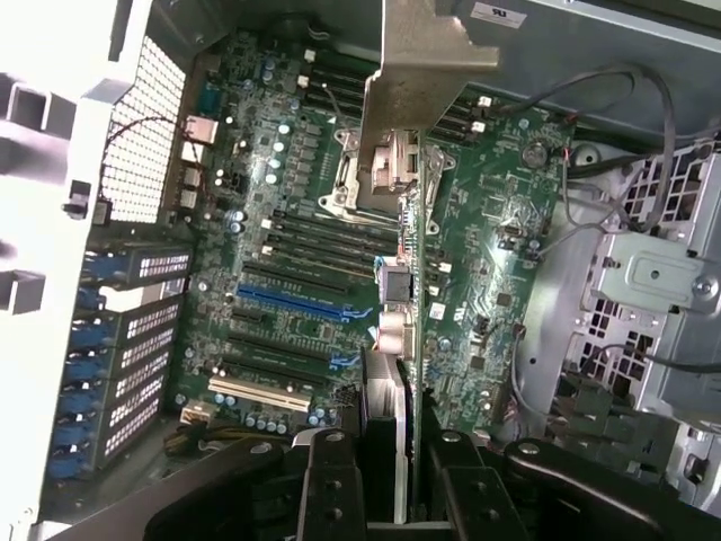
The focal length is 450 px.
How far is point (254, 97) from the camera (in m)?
0.363
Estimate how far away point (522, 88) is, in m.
0.348
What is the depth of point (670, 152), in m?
0.291
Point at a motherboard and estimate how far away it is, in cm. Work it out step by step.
Location: (301, 253)
Edge pixels: (181, 218), (529, 297)
Apparent size = sqrt((529 - 181)**2 + (297 - 218)**2) = 357 px
Real size ~ 29.9 cm
Distance = focal length * real size / apparent size = 450 * 29.9 / 357 = 37.7 cm
